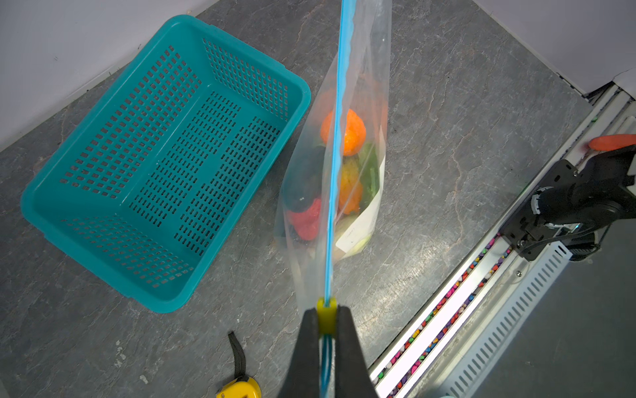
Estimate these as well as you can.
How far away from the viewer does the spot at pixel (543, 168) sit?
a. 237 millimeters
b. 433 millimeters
b
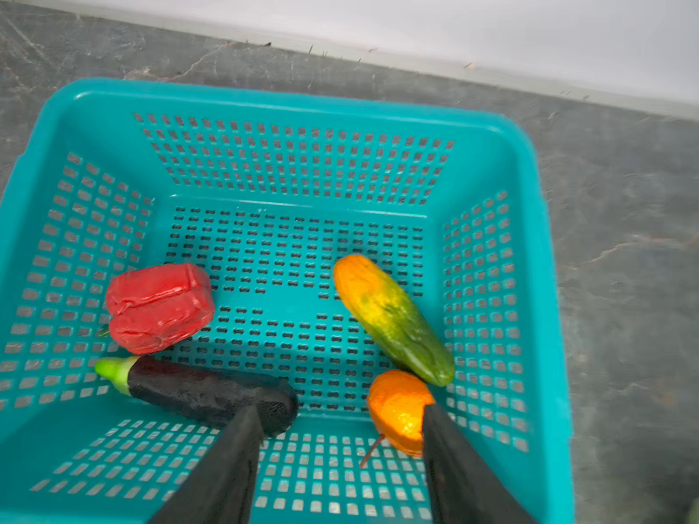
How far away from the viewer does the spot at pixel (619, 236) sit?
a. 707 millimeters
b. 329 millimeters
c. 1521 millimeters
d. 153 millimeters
b
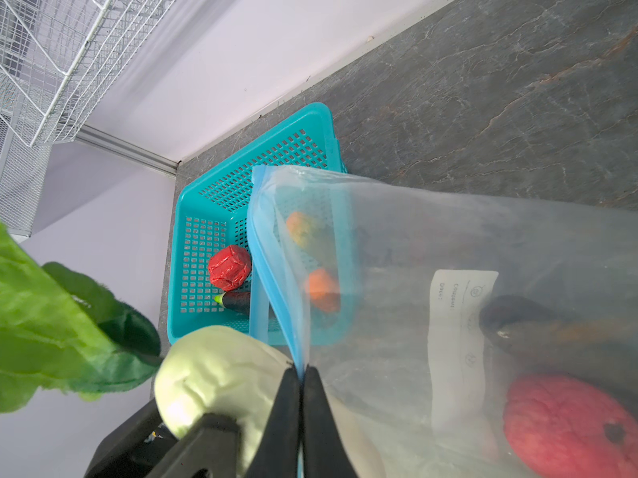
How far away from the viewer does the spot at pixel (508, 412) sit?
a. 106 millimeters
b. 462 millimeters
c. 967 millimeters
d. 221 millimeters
d
